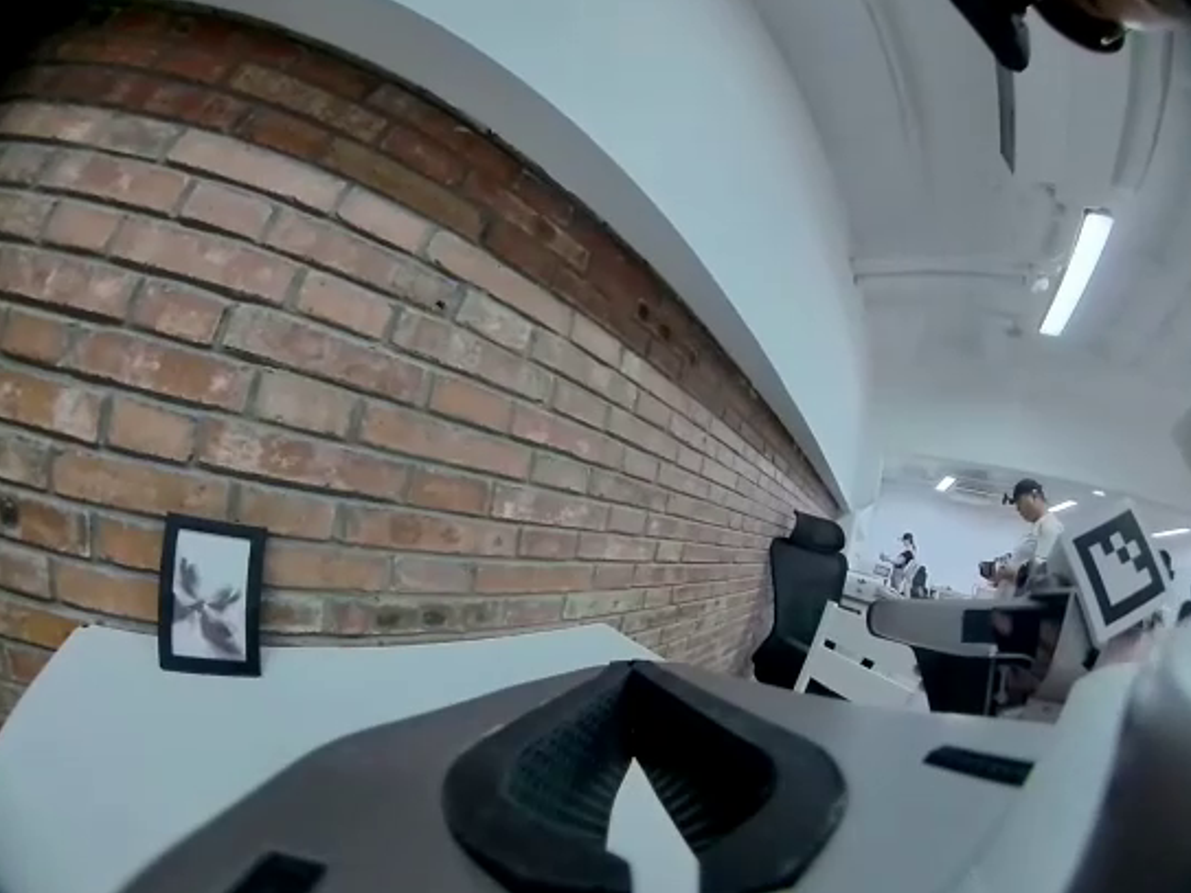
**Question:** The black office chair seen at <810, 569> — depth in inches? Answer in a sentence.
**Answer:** It's roughly 55 in from the lens.

